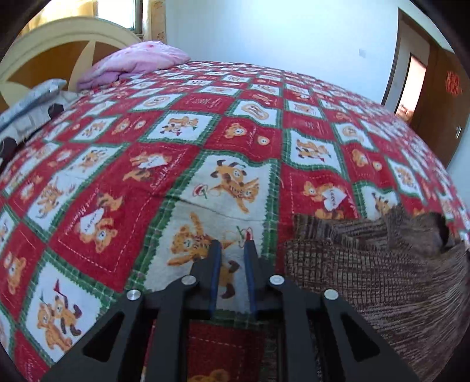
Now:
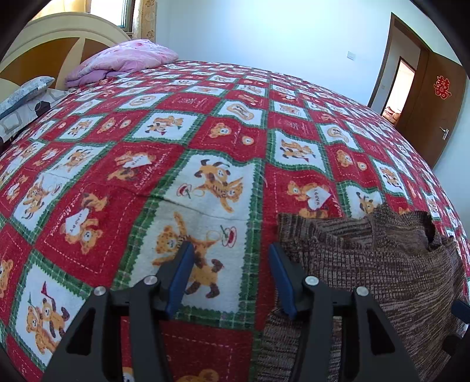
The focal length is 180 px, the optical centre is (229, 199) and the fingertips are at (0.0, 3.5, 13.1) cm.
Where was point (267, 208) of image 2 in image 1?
[283, 209]
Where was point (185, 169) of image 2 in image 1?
[201, 170]
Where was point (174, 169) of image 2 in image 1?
[190, 169]
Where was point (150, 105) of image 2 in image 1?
[164, 106]
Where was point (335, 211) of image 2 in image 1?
[351, 212]
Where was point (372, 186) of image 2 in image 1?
[387, 186]
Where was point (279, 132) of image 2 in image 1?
[295, 132]
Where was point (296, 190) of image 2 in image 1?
[312, 190]
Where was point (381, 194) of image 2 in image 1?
[396, 194]
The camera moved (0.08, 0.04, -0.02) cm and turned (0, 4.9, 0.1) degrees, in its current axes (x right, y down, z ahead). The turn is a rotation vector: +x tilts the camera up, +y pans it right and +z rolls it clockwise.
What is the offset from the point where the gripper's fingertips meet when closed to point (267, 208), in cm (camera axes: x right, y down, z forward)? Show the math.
In image 1: (283, 209)
Lens distortion: small
Without the rotation = (283, 209) rotated by (0, -4.9, -0.1) degrees = (267, 209)
Disparity in y = 209 - 208 = 1 px, too small to triangulate
Depth: about 14.0 cm
Right of the camera = (x - centre x) * depth / focal length = (267 - 229) * 14.0 / 180 = 3.0 cm
Down from the camera = (y - centre y) * depth / focal length = (208 - 199) * 14.0 / 180 = 0.7 cm
Offset = (right, down, depth) - fingertips = (3.0, 0.7, 14.0) - (0.0, 3.5, 13.1) = (3.0, -2.8, 0.9) cm
Between the fingers? no
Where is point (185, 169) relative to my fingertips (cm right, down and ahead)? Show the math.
In image 1: (201, 170)
Lens distortion: small
Without the rotation = (201, 170) rotated by (0, -4.9, -0.1) degrees = (185, 170)
Disparity in y = 170 - 169 = 1 px, too small to triangulate
Depth: about 15.3 cm
Right of the camera: about -3.9 cm
Down from the camera: about -2.6 cm
Offset = (right, down, depth) - fingertips = (-3.9, -2.6, 15.3) - (0.0, 3.5, 13.1) = (-3.9, -6.1, 2.2) cm
Between the fingers? no
